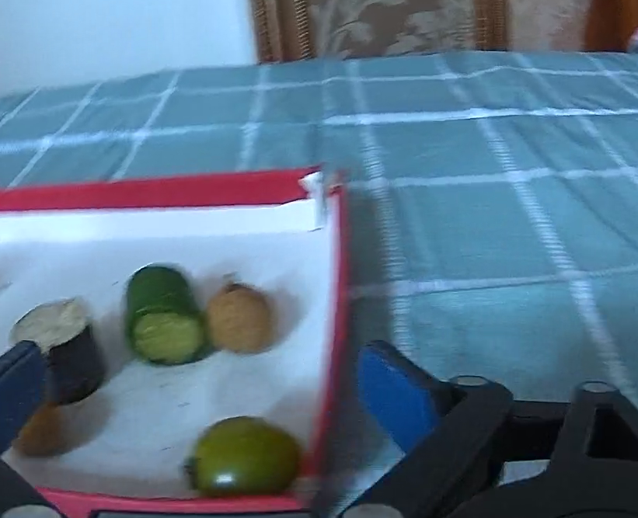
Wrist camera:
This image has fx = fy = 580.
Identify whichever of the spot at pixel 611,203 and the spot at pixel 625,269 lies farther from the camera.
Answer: The spot at pixel 611,203.
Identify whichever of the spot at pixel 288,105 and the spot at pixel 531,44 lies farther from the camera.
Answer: The spot at pixel 531,44.
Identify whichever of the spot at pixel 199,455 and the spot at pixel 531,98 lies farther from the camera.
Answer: The spot at pixel 531,98.
